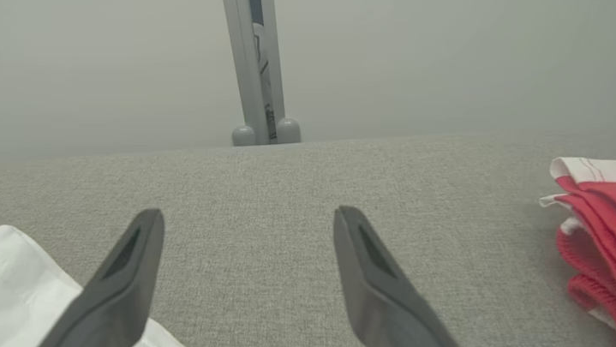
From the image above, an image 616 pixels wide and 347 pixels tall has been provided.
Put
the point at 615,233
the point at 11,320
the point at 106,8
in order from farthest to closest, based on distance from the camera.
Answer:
the point at 106,8, the point at 615,233, the point at 11,320

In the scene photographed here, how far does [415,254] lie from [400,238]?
0.051ft

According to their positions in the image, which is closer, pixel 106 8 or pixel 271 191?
pixel 271 191

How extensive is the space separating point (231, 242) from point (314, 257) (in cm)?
5.6

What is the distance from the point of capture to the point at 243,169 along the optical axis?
360mm

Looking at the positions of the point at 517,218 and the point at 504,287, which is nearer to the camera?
the point at 504,287

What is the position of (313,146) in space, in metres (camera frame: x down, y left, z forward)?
(-0.025, -0.003, 0.401)

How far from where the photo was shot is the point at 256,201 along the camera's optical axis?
1.021ft

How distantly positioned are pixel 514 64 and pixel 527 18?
0.06 m

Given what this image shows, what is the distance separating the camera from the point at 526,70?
2.148 ft

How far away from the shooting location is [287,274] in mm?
247

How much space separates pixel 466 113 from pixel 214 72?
0.39 m

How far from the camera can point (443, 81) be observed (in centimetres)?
66.5

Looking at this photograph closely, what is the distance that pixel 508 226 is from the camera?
0.915 ft

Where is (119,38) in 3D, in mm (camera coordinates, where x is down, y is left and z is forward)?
(-203, 282, 605)

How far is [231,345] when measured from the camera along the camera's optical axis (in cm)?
20.8

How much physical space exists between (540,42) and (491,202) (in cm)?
43.0

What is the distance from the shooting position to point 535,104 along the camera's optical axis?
0.69 m

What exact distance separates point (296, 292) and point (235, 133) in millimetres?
500

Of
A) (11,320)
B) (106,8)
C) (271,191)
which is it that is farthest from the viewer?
(106,8)

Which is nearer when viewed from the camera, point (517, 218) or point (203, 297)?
point (203, 297)

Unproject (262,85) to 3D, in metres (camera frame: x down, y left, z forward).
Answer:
(-0.139, 0.074, 0.670)

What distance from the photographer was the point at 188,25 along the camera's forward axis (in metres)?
0.60
